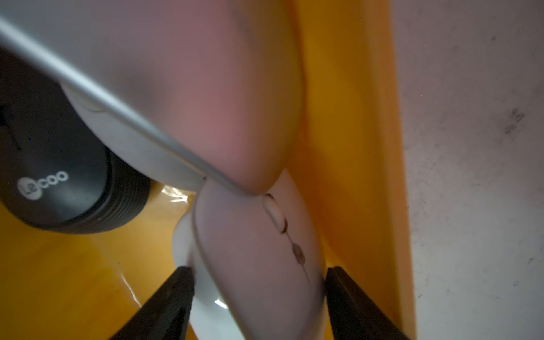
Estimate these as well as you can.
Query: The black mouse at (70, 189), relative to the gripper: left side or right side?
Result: left
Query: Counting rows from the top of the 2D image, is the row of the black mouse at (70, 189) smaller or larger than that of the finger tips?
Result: The row number is smaller for the black mouse at (70, 189).
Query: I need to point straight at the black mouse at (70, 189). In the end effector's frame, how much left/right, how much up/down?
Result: You'd move 8.5 cm to the left and 4.3 cm up.
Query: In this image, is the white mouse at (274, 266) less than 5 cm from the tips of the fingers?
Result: yes
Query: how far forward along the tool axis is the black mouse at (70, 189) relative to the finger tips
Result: 0.8 cm ahead.
